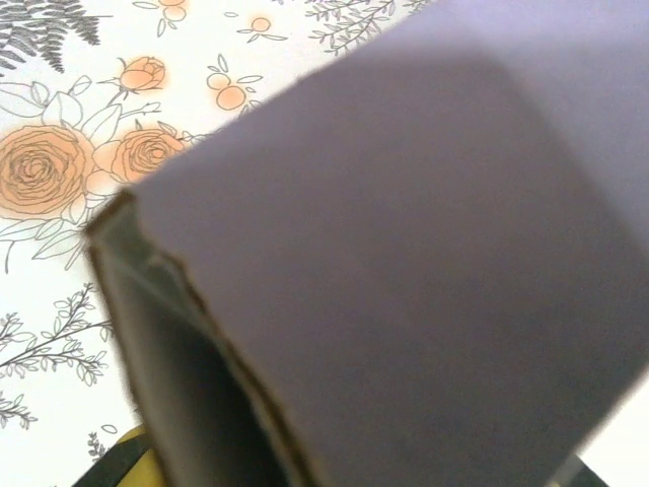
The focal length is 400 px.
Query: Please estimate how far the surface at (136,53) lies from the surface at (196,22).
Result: roughly 31mm
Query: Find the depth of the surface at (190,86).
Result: roughly 170mm
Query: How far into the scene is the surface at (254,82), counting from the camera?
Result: roughly 174mm
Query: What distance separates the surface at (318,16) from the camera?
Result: roughly 188mm
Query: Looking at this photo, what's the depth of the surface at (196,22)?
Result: roughly 180mm
